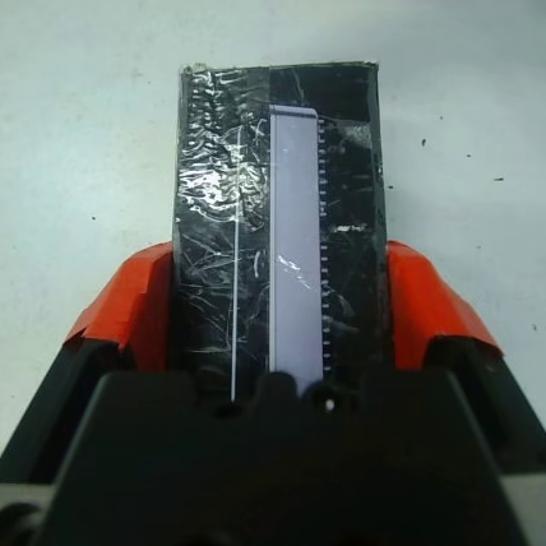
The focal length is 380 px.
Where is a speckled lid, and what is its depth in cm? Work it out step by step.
Position in the image: (280, 216)
Edges: (173, 233), (384, 228)
Span in the image = √((384 - 173)² + (233 - 228)²) = 211 px
True span ≈ 6.1 cm
Distance from the camera = focal length × true span / span in the image = 380 × 6.1 / 211 = 11.0 cm
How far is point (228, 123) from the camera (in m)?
0.118
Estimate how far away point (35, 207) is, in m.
0.160
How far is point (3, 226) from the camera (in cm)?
15.8
